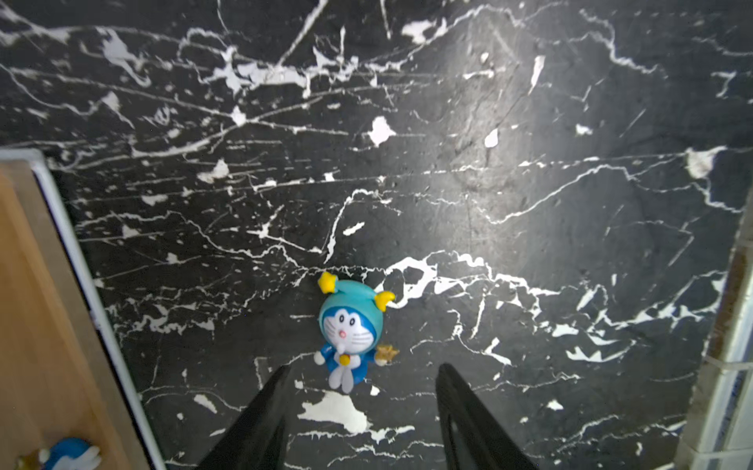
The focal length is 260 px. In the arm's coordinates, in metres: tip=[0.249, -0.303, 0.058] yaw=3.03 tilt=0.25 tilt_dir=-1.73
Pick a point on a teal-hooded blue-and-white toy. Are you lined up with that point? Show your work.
Teal-hooded blue-and-white toy: pixel (350, 331)
Spot straight below the gripper: (368, 344)
Offset right in the picture ≈ -0.008 m
Offset up in the picture ≈ 0.007 m
Picture right, in the arm's axes = (cos(yaw), sin(yaw)) = (cos(3.03), sin(3.03)) = (-0.994, 0.111)
Picture up, in the arm's axes = (-sin(yaw), cos(yaw)) = (-0.111, -0.994)
Move = offset right × picture right + offset up × picture up = -0.008 × (-0.994, 0.111) + 0.007 × (-0.111, -0.994) = (0.007, -0.008) m
New position = tip + move = (0.249, -0.303) + (0.007, -0.008) = (0.256, -0.311) m
Length of the move = √(0.007² + (-0.008)²) = 0.011 m
Lined up (within 0.02 m)? 0.011 < 0.02, so yes
